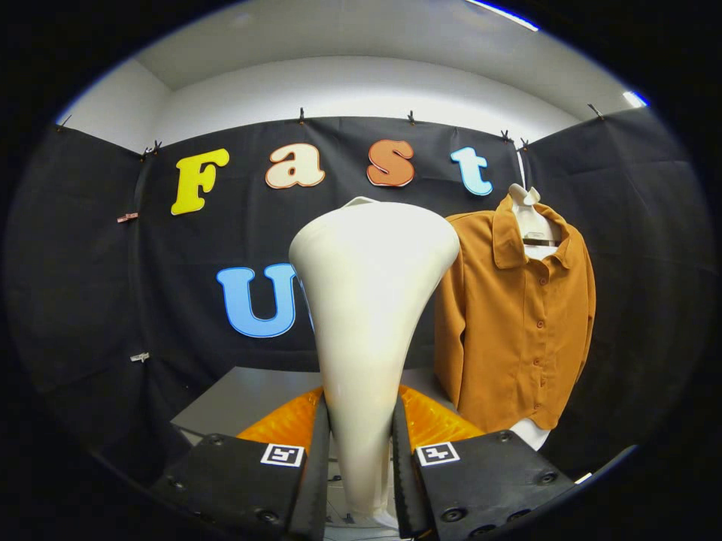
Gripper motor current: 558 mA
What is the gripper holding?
A smooth white object with a flared top

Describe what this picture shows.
A gripper holds up a white object with a wide, flared top in front of a black curtain with colorful letters, with an orange-brown shirt hanging on the right.

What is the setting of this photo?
It is an indoor space enclosed by black curtains, with a grey table.

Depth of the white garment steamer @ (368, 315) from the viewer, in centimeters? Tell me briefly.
The white garment steamer @ (368, 315) sits about 11.1 cm away.

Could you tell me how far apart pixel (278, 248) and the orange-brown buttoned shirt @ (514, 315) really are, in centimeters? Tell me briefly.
78.7 cm

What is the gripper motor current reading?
558 mA

